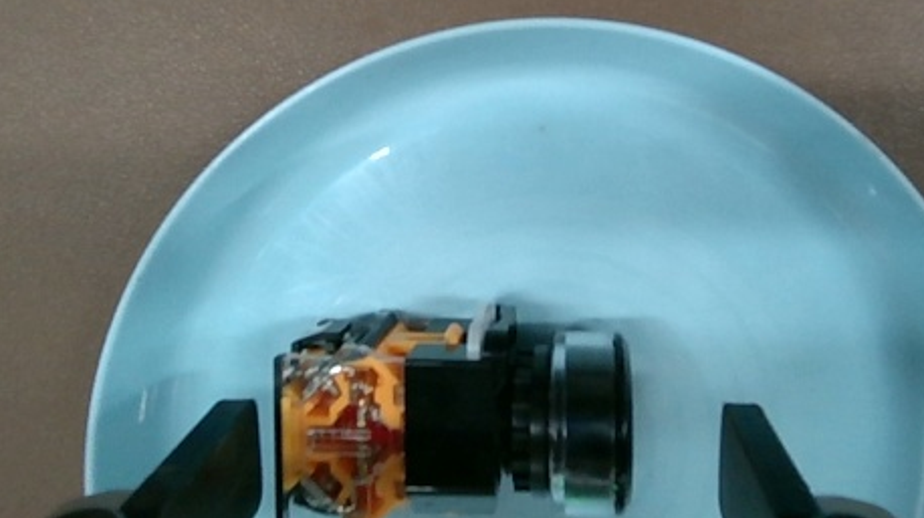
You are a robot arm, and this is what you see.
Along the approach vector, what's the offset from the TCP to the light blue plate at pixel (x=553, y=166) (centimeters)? 0.8 centimeters
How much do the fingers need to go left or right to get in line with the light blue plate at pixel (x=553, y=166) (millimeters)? Right: 13 millimeters
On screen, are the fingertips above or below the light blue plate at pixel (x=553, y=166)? Below
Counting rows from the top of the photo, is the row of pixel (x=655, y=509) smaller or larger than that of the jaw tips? Larger
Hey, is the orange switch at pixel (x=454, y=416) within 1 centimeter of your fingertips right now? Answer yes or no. No
